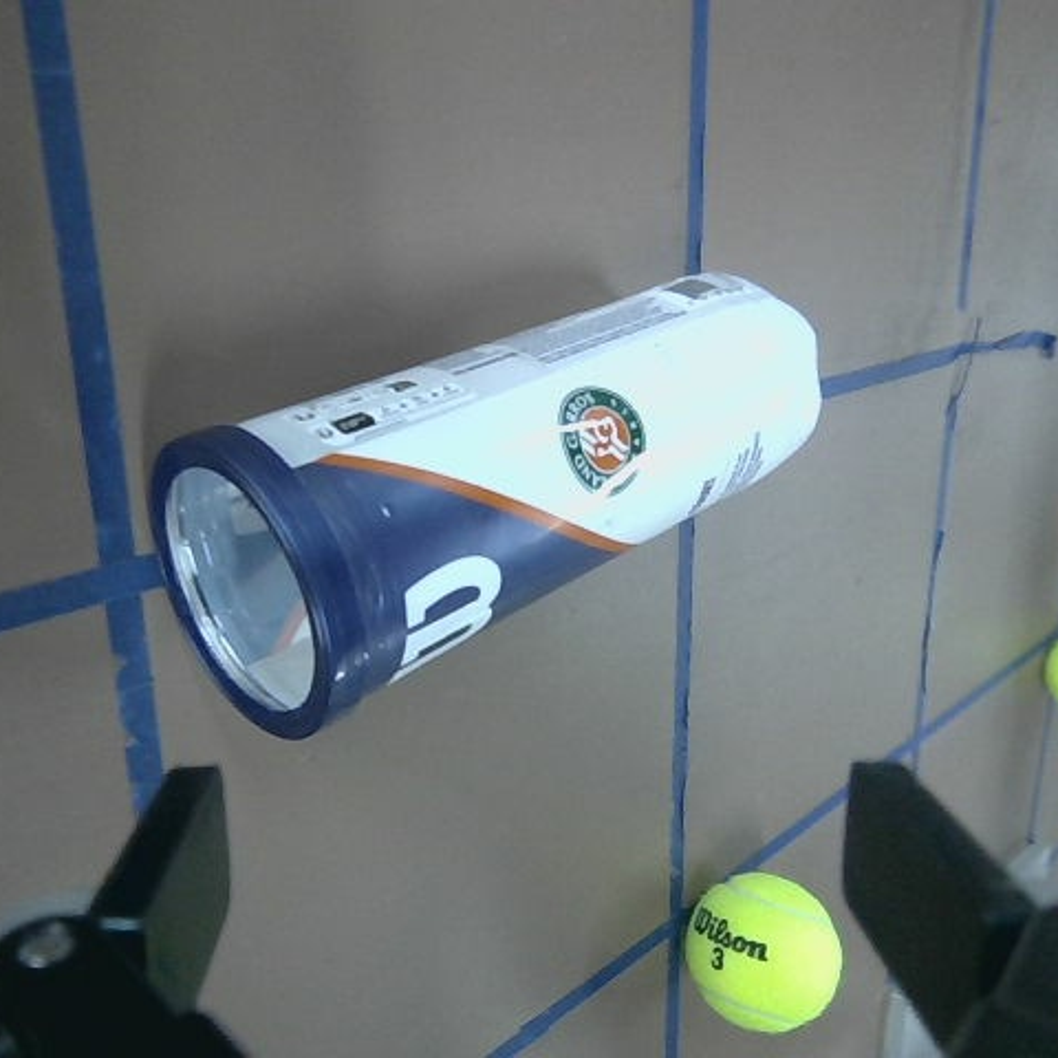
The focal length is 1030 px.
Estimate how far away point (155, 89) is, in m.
0.24
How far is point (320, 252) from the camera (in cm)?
28.4
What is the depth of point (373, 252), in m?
0.30
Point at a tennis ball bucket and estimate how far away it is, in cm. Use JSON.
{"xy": [342, 534], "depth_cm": 21.9}
